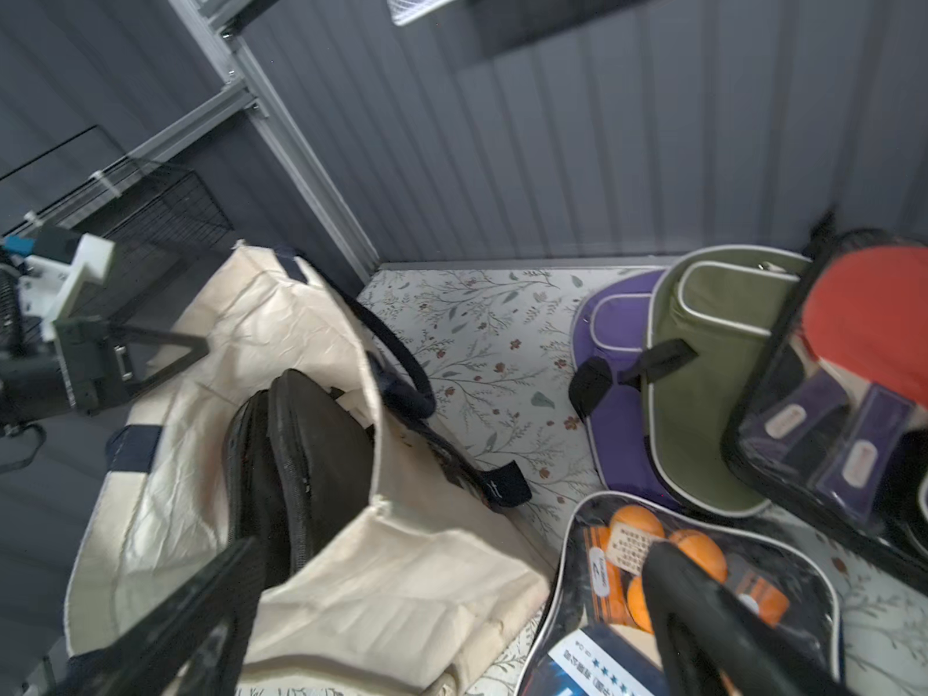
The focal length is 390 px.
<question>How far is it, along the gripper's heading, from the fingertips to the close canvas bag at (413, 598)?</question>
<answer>I'd say 9.8cm.</answer>
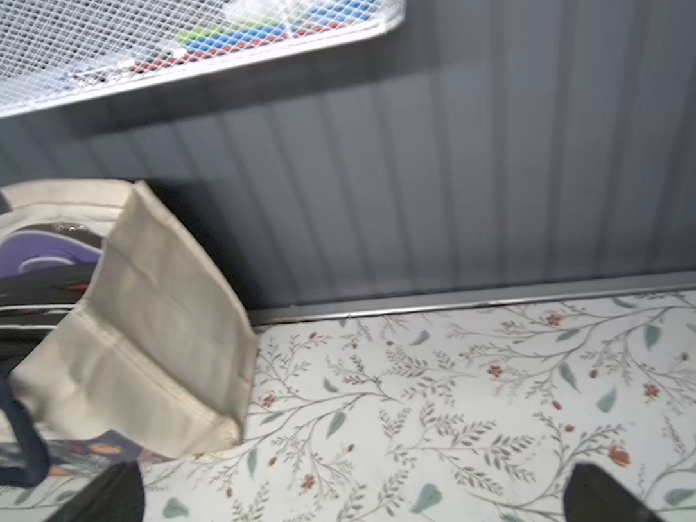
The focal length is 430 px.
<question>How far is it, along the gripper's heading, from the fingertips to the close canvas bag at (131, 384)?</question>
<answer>I'd say 22.0cm.</answer>
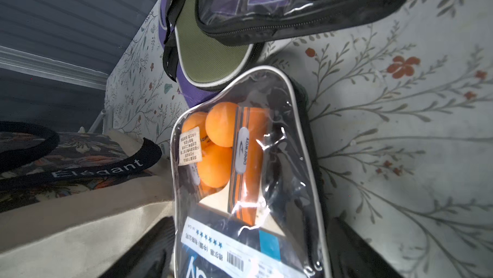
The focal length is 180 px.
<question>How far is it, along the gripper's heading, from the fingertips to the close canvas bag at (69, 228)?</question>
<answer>I'd say 3.9cm.</answer>
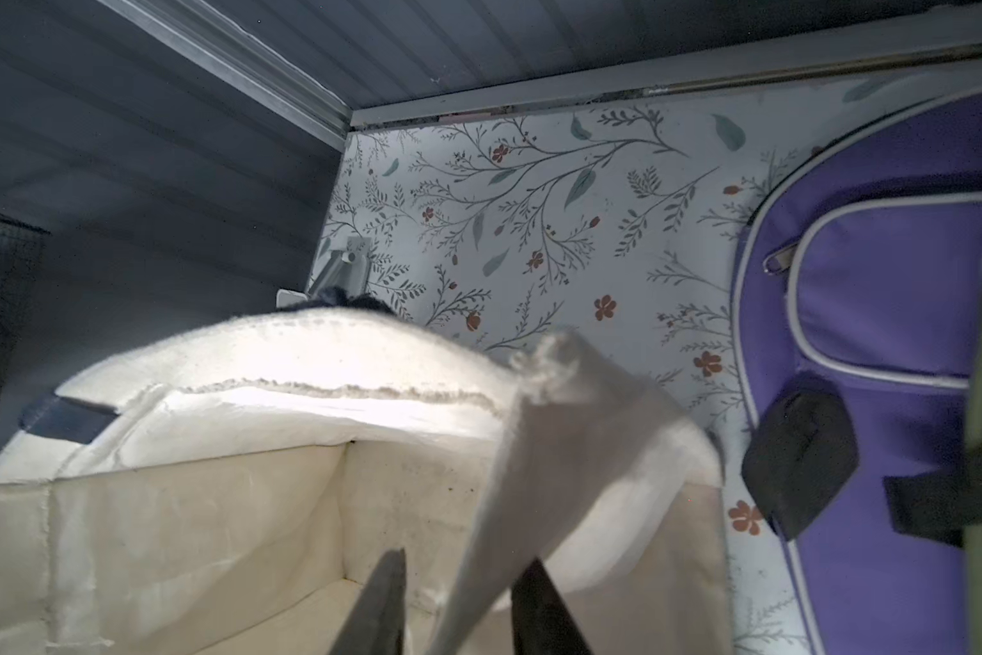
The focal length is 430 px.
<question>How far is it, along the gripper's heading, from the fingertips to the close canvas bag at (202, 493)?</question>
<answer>I'd say 13.9cm.</answer>
